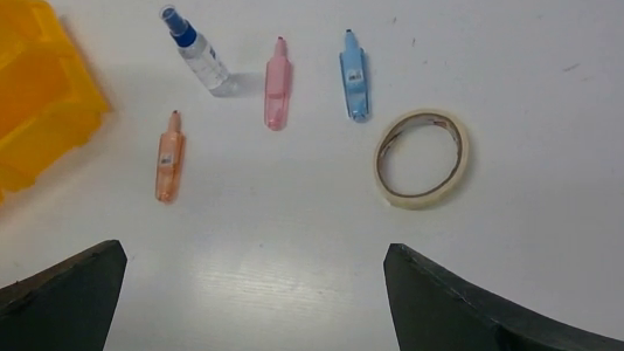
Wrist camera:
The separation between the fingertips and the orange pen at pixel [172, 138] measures 39.8 cm.
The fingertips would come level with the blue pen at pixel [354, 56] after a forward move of 34.1 cm.
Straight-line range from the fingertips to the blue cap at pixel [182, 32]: 35.1 cm.
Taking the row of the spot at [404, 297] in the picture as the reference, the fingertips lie above it.
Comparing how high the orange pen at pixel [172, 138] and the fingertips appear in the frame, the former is higher.
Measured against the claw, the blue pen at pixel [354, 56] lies right.
